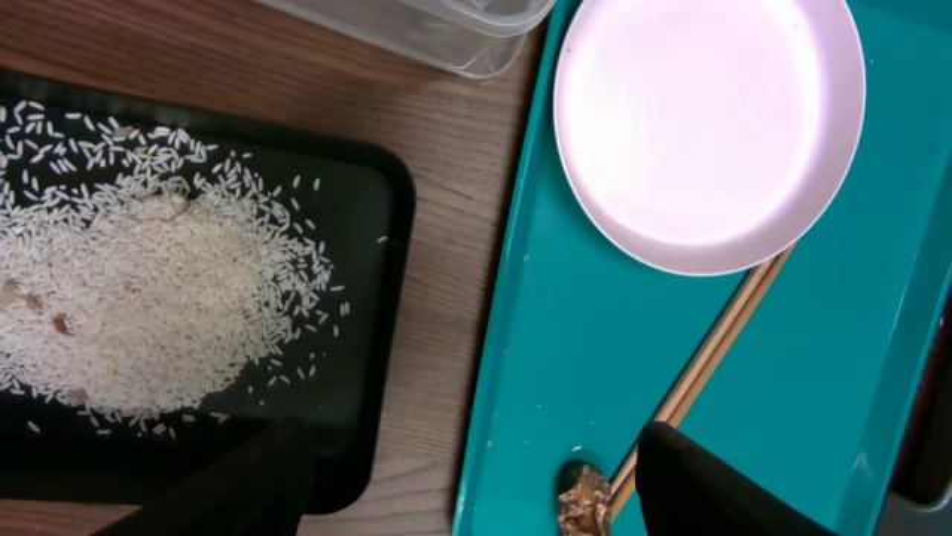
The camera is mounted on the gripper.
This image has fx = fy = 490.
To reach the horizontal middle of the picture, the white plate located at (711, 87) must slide left.
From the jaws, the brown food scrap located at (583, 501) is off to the right as seen in the photo.
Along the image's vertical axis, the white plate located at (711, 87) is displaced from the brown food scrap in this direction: up.
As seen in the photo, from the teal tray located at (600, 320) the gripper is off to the left.
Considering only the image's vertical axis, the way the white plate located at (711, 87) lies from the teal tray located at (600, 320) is up.
